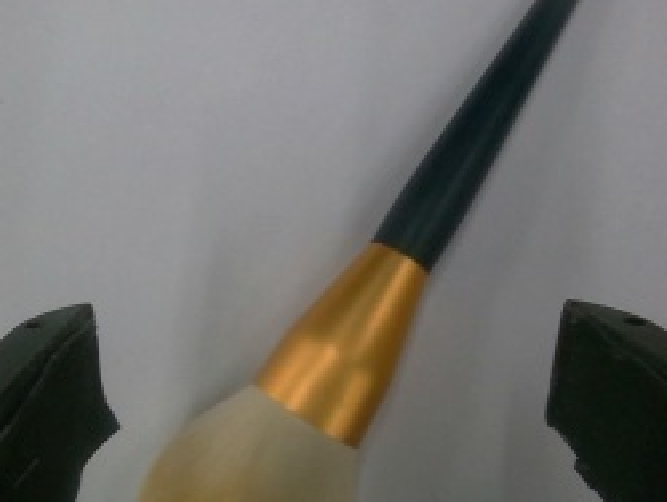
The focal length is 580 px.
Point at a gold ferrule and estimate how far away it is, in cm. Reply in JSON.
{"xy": [326, 375], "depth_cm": 13.0}
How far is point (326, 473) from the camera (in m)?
0.13
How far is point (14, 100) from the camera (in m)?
0.16
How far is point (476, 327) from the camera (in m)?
0.15
